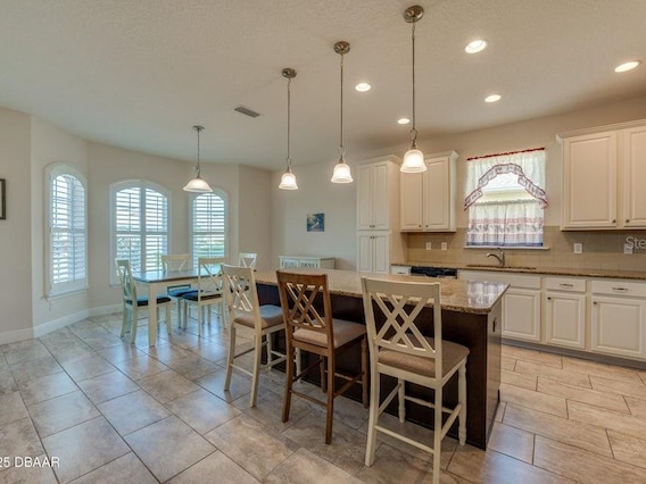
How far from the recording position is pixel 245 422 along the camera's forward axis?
223 centimetres

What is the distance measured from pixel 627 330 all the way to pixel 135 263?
6.68m

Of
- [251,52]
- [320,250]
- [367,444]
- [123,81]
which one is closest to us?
[367,444]

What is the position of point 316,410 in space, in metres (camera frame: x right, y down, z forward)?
(-0.04, 1.26, 2.35)

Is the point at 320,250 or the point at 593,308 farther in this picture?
the point at 320,250

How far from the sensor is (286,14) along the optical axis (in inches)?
83.4

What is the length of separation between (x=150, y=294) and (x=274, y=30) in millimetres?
3176

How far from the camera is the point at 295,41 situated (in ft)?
7.86

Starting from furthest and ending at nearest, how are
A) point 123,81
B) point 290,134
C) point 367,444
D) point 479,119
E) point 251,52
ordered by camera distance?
point 290,134, point 479,119, point 123,81, point 251,52, point 367,444

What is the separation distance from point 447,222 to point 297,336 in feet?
9.52

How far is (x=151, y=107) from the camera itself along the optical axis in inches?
144

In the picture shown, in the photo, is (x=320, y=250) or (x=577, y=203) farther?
(x=320, y=250)

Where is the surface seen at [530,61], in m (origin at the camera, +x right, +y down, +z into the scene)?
(1.76, -1.52, 2.59)

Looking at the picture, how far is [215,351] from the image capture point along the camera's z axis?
3557 millimetres

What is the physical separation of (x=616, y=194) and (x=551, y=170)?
724 mm

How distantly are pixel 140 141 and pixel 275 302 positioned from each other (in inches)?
146

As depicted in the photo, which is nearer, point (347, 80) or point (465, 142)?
point (347, 80)

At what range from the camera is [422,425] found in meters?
2.11

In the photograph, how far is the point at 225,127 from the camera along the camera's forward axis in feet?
14.1

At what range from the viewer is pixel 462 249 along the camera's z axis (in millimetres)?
4314

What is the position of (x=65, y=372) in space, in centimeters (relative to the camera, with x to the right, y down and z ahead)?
(-245, 124, 307)

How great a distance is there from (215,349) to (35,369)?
1.62 meters

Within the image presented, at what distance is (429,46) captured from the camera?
2416 millimetres
